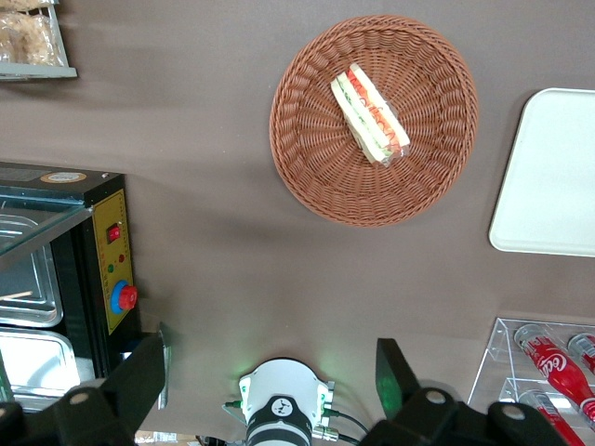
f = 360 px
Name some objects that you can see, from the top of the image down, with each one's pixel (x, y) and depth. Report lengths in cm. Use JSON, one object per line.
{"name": "packaged bread", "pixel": [34, 43], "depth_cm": 51.3}
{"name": "gray rack", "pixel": [16, 74], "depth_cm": 50.7}
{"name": "brown wicker basket", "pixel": [432, 90], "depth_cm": 52.7}
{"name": "wrapped sandwich", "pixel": [376, 127], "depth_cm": 46.0}
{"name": "white tray", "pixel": [546, 203], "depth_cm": 59.9}
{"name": "metal tray", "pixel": [29, 287], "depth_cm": 57.3}
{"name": "metal tray", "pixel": [38, 363], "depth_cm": 62.7}
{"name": "red soda bottle", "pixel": [559, 370], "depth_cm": 58.3}
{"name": "clear plastic bin", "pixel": [505, 373], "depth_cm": 73.5}

